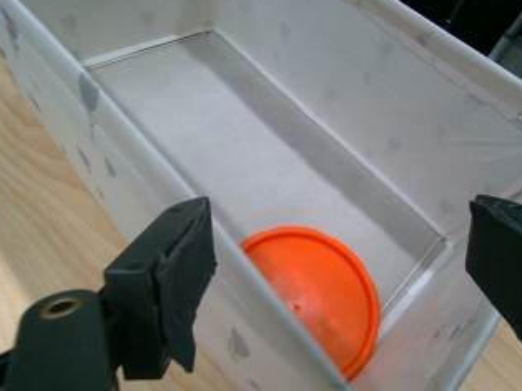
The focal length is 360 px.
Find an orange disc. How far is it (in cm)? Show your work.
Pixel: (315, 272)
Edge pixels: (279, 228), (373, 345)
Size in the image = sqrt((373 - 279)^2 + (345 - 228)^2) = 150 px
True size ≈ 14.0 cm
Distance = focal length * true size / size in the image = 360 * 14.0 / 150 = 33.6 cm
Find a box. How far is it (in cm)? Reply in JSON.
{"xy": [296, 103], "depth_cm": 48.5}
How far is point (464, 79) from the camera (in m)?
0.323
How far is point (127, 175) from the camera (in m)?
0.192
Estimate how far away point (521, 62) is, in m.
1.442
